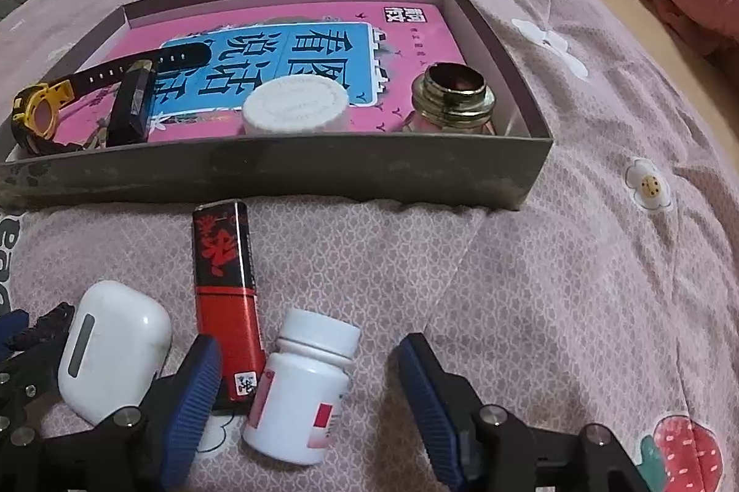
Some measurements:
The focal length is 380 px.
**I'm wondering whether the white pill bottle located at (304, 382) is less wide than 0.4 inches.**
No.

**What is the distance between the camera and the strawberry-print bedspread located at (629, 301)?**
4.5 inches.

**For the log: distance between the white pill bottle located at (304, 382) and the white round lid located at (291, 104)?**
4.6 inches.

